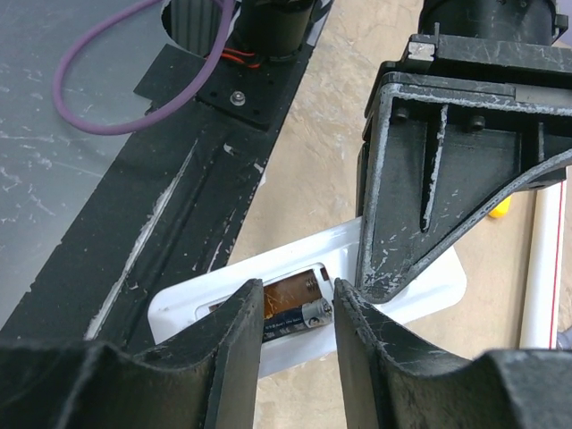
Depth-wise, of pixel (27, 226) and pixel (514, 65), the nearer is pixel (514, 65).
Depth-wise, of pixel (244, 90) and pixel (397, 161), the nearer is pixel (397, 161).
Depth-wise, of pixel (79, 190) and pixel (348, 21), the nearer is pixel (79, 190).
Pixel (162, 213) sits 29 cm from the camera.
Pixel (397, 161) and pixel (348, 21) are 35 cm apart.
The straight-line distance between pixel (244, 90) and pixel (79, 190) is 16 cm.
